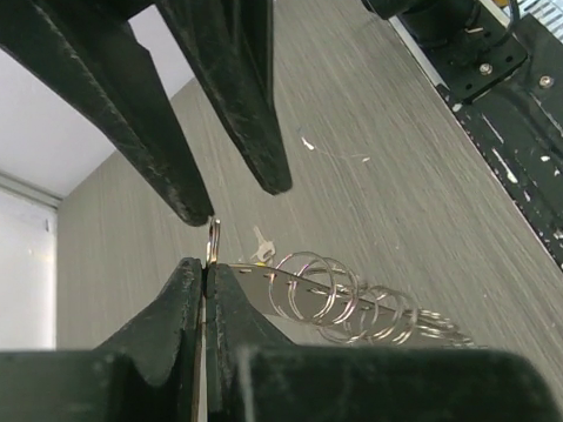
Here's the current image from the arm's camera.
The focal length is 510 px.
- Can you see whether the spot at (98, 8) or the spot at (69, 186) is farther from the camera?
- The spot at (69, 186).
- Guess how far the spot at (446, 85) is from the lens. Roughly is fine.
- 0.55 m.
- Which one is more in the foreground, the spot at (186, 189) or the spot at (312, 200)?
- The spot at (186, 189).
